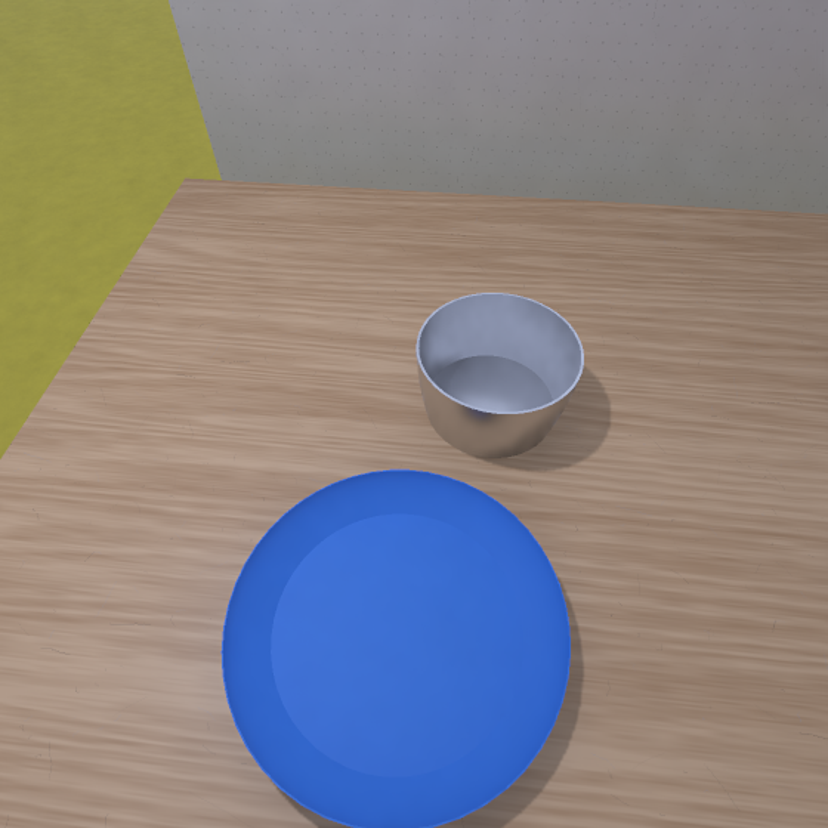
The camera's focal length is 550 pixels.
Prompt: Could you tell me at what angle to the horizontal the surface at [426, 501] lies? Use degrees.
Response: 36

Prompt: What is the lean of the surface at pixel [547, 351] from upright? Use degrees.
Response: 7

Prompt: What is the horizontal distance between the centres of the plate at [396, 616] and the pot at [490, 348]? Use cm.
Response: 23

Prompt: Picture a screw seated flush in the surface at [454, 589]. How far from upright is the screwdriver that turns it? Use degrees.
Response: 0

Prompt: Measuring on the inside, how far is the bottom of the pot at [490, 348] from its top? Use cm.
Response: 8

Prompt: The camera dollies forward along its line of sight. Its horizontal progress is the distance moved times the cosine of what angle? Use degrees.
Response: 53

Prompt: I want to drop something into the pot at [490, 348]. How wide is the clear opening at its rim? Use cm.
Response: 14

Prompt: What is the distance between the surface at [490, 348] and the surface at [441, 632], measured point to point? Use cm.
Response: 29

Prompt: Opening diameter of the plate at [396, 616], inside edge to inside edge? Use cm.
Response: 24

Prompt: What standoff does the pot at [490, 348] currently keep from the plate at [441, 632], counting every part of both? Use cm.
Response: 4

